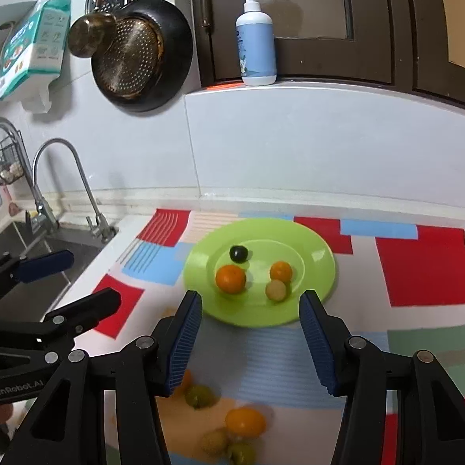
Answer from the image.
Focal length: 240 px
Relative to the camera, the pale yellow fruit sits at a depth of 29.3 centimeters.
Width-wise, the green plate comes in at 21.6 centimeters.
Seen from the camera, the dark plum lies at a depth of 35.7 centimeters.
A straight line from the dark plum at [238, 253] to the green plate at [312, 275] would be 11.1 centimeters long.
